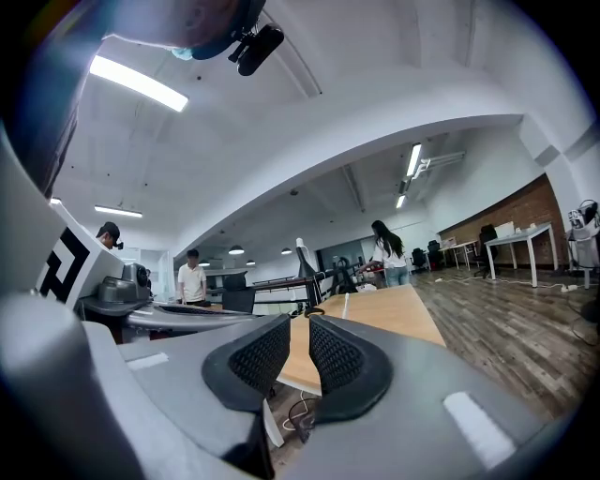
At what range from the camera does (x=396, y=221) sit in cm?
484.1

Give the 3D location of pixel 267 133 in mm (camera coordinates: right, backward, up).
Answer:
(-544, -1966, 1795)

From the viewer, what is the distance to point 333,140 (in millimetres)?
1375

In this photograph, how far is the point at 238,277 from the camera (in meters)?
1.210

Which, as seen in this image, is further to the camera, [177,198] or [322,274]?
[177,198]

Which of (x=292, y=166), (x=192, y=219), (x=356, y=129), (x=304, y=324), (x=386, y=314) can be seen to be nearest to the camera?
(x=386, y=314)

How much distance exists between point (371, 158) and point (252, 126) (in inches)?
110.24

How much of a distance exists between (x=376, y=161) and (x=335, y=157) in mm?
2656

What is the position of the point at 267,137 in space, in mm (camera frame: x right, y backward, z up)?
(-539, -1969, 1715)

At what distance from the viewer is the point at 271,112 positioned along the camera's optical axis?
1752 mm

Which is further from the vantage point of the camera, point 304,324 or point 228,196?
point 228,196

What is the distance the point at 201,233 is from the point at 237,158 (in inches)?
67.51

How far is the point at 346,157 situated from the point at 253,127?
178.2 cm

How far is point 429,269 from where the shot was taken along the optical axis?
4.075 metres

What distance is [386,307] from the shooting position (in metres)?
0.714

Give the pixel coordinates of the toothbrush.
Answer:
[346, 307]

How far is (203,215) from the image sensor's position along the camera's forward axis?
2.715 m

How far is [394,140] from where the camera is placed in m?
1.115
